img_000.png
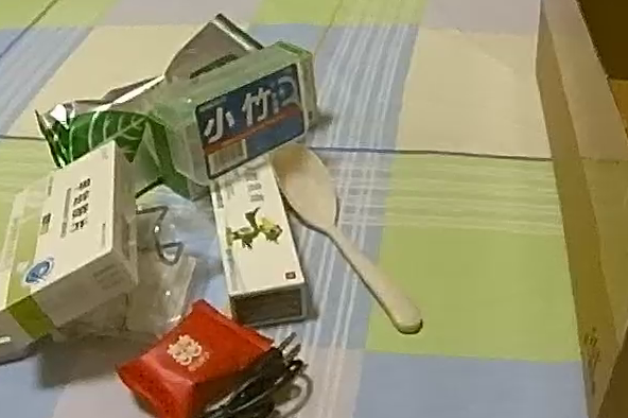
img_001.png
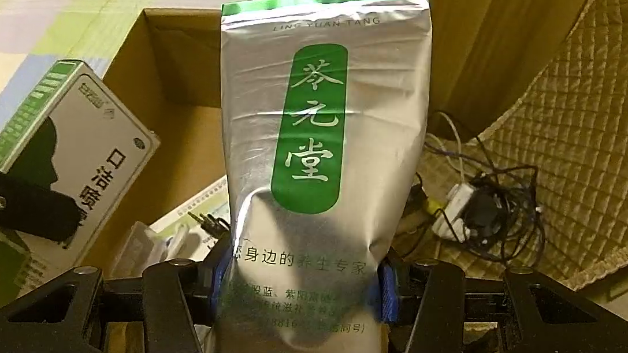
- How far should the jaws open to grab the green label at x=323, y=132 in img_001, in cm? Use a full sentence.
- Width-wise, the green label at x=323, y=132 in img_001 comes in at 2 cm.
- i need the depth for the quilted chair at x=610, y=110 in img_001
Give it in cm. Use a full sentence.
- In camera coordinates, the quilted chair at x=610, y=110 in img_001 has a depth of 52 cm.
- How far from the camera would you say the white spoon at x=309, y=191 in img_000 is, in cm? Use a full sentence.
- The depth of the white spoon at x=309, y=191 in img_000 is 47 cm.
